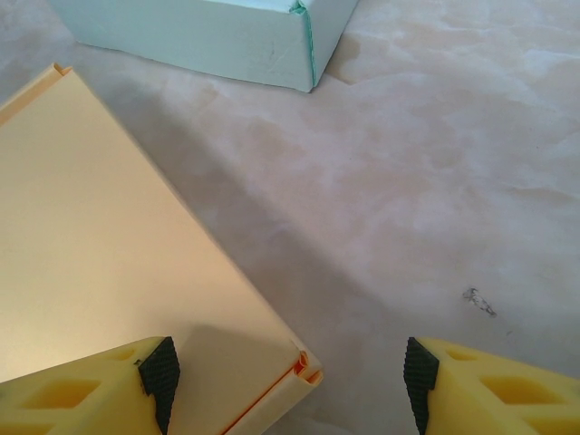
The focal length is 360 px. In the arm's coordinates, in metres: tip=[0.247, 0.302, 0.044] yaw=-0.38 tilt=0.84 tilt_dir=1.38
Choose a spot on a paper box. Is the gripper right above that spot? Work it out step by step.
Paper box: at (278, 43)
Where the gripper would land: (292, 356)
Error right in the image ≈ -0.006 m
Error up in the image ≈ 0.118 m
Image right, in the arm's axes = (cos(yaw), sin(yaw)) = (cos(-0.38), sin(-0.38)) = (0.929, -0.371)
Image up, in the arm's axes = (-sin(yaw), cos(yaw)) = (0.371, 0.929)
Move = error right × image right + error up × image up = -0.006 × (0.929, -0.371) + 0.118 × (0.371, 0.929) = (0.038, 0.112) m
Goal = tip + move = (0.247, 0.302) + (0.038, 0.112) = (0.285, 0.414) m
Length of the move = √(0.038² + 0.112²) = 0.118 m
Lined up (within 0.02 m)? 0.118 ≥ 0.02, so no
